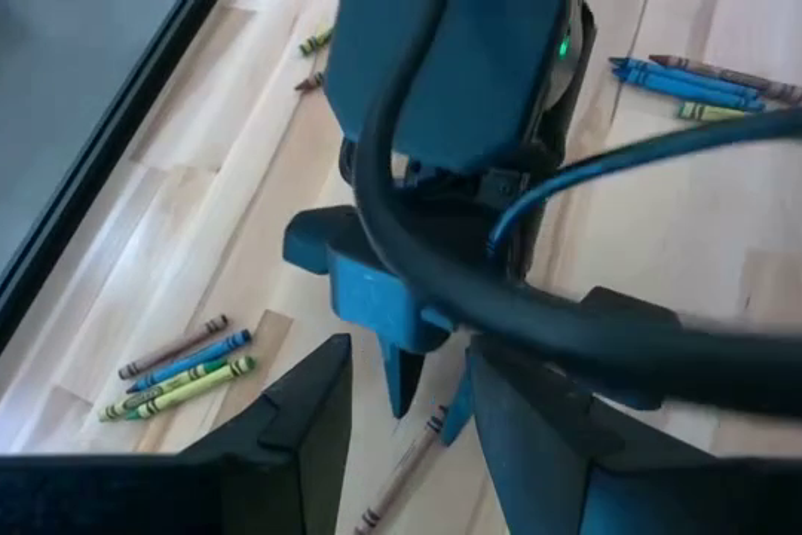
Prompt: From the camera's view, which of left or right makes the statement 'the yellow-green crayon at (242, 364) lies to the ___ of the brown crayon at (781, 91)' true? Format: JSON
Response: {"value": "left"}

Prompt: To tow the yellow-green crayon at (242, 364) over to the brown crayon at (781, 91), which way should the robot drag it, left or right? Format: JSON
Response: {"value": "right"}

